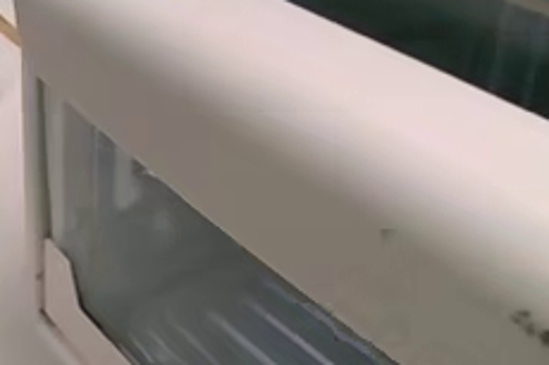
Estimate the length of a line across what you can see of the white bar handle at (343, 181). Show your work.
Real size: about 3.4 cm
Opposite edges: (296, 288), (401, 55)
Size in the image = sqrt((401 - 296)^2 + (288 - 55)^2) = 256 px
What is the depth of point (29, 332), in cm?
33.9
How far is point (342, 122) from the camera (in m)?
0.112
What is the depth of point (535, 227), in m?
0.087
